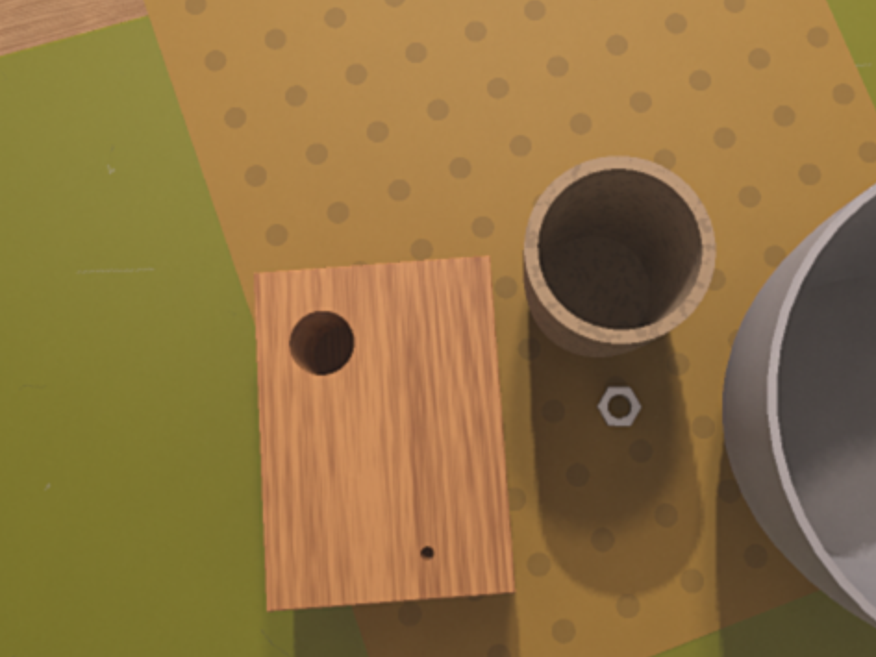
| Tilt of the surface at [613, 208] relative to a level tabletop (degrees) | 88 deg |
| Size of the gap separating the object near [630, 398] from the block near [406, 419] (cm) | 4.2 cm |
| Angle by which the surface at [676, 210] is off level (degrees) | 89 deg |
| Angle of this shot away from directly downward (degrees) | 8 deg |
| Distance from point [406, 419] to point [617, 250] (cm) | 12.8 cm |
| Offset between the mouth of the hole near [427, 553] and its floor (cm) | 0.9 cm |
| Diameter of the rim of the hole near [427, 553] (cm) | 0.5 cm |
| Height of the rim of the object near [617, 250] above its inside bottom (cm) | 9.2 cm |
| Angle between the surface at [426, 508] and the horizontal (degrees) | 0 deg |
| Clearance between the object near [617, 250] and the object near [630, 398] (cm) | 1.4 cm |
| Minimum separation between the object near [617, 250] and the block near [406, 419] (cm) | 1.2 cm |
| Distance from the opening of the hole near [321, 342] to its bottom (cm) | 5.0 cm |
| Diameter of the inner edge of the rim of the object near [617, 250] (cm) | 5.7 cm |
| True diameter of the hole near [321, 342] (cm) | 2.5 cm |
